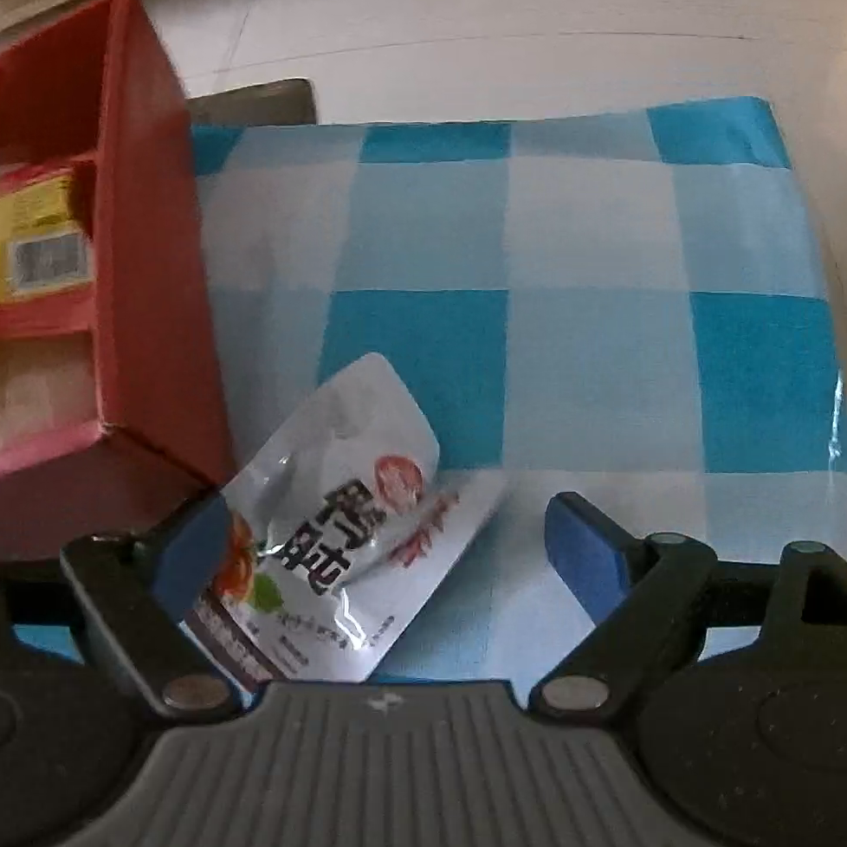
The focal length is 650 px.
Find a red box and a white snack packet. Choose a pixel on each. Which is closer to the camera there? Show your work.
Red box: at (87, 83), depth ≈ 22.6 cm
White snack packet: at (346, 533), depth ≈ 15.2 cm
Compare the depths: 15.2 < 22.6
Closer to the camera: white snack packet
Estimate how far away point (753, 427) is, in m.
0.155
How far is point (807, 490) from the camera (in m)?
0.143
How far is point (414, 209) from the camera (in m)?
0.211
